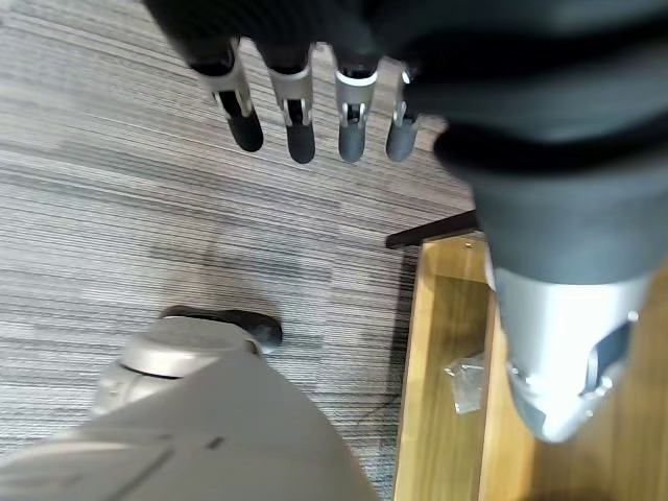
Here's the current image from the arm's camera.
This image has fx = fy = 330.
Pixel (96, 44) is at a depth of 51 cm.
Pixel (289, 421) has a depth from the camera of 15 cm.
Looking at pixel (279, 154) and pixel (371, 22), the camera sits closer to pixel (371, 22).
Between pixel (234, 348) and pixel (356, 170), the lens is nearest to pixel (234, 348).
